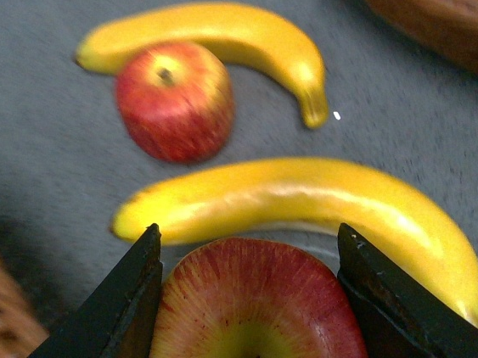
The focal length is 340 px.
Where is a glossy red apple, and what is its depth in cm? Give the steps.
Location: (256, 308)
Endpoints: (161, 297), (345, 297)
Size in pixels = 345 - 161 = 184 px
True size ≈ 4.6 cm
Depth = focal length · true size / size in pixels = 340 · 4.6 / 184 = 8.5 cm
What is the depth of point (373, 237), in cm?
16.6
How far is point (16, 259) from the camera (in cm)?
20.3
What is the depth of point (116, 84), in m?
0.189
